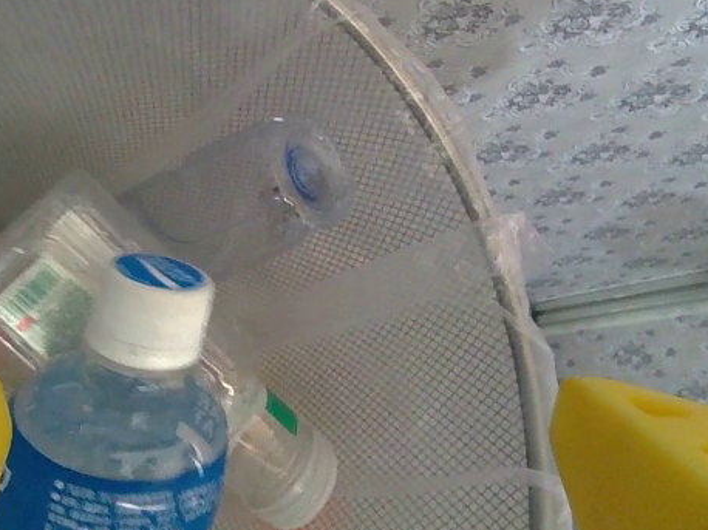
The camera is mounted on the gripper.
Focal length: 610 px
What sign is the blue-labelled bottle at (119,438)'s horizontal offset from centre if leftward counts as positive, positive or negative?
Positive.
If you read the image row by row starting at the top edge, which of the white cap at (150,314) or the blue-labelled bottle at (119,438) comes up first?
The white cap.
